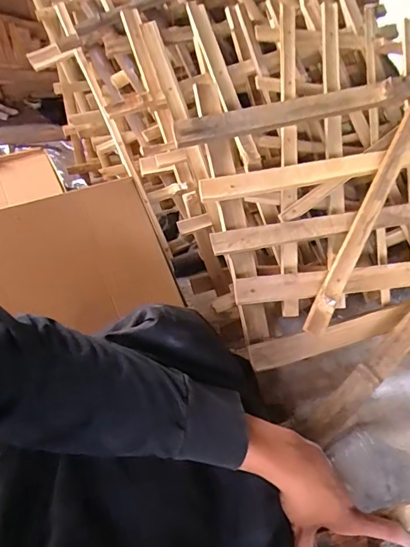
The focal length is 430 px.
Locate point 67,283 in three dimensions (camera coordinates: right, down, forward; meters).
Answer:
(-0.208, 0.017, 0.659)

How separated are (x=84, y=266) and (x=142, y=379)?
0.31 m

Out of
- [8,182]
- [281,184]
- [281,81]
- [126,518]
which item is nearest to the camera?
[126,518]

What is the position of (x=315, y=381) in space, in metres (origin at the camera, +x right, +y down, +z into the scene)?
(0.168, 0.165, 0.632)

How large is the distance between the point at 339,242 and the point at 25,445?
523 mm

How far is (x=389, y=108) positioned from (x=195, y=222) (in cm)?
38.5

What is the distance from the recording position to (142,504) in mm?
386

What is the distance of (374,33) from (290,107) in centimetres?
24.3

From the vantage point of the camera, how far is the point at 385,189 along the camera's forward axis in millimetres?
675

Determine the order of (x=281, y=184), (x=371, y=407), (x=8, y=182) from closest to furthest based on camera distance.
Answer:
(x=371, y=407)
(x=281, y=184)
(x=8, y=182)

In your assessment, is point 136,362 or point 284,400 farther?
point 284,400

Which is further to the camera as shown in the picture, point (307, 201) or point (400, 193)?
point (400, 193)

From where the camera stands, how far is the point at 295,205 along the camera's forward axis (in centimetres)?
67.5

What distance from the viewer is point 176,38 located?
792 millimetres

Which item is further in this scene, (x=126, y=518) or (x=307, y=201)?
(x=307, y=201)

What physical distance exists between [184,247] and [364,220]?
31.9 cm

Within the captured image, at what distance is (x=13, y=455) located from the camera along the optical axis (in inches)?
14.76

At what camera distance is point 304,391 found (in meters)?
0.62

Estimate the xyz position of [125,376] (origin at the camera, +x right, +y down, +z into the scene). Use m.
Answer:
(-0.070, 0.092, 0.375)

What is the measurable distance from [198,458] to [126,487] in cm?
7.4

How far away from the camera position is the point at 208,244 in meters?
0.72

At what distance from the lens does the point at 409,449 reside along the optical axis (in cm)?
56.4

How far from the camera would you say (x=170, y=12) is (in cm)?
86.7
